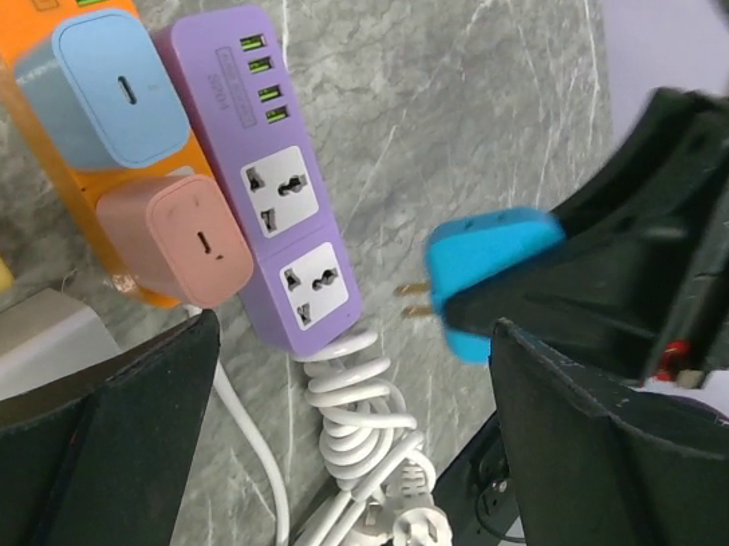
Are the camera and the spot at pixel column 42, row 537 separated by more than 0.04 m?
yes
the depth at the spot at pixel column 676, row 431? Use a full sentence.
From the viewpoint of this photo, the spot at pixel column 676, row 431 is 0.070 m away.
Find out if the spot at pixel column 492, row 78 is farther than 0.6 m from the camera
no
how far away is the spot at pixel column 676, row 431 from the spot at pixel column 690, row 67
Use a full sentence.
distance from the spot at pixel column 690, row 67 to the spot at pixel column 676, row 431 is roughly 0.576 m
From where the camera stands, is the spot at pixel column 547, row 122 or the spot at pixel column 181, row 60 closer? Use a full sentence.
Of the spot at pixel column 547, row 122 and the spot at pixel column 181, row 60, nearest the camera position is the spot at pixel column 181, row 60.
